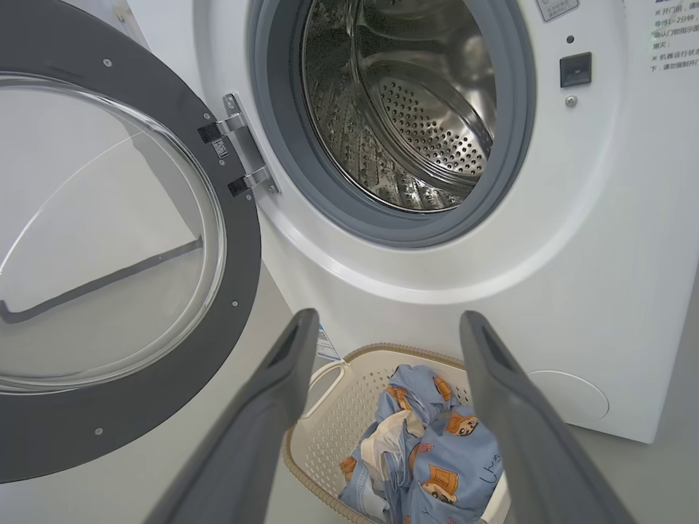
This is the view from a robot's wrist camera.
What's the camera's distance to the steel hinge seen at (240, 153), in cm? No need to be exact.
49 cm.

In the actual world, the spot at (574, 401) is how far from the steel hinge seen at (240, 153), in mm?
531 mm.

